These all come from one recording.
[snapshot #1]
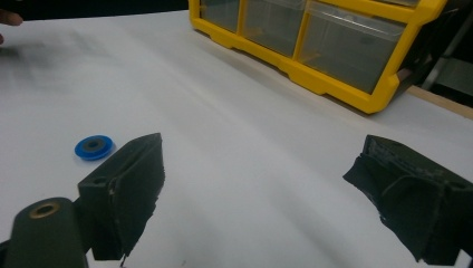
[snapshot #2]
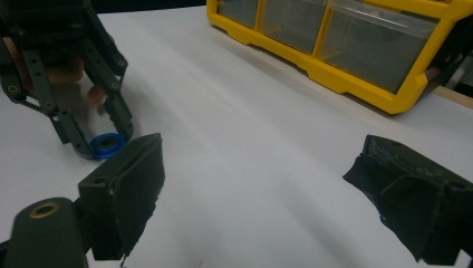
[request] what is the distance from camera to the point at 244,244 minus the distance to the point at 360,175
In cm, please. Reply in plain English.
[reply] Around 6.2 cm deeper.
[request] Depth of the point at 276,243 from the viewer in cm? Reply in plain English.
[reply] I'd say 15.8 cm.
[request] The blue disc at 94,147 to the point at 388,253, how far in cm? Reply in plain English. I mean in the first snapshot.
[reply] approx 23.8 cm
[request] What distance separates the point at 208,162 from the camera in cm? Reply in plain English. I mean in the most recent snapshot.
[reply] Estimated at 20.9 cm.
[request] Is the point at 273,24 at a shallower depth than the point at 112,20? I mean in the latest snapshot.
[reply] Yes.
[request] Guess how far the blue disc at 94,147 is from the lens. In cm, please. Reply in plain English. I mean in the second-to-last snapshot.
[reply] Maybe 20.4 cm.
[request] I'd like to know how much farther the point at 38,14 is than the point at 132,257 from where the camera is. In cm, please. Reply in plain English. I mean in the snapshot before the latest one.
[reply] Just about 32.9 cm.
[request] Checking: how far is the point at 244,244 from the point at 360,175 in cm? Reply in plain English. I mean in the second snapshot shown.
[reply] approx 9.4 cm
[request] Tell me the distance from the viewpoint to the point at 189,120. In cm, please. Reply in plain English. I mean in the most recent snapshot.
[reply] Looks like 25.0 cm.
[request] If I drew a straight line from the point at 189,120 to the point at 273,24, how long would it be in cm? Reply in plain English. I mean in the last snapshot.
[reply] approx 23.1 cm
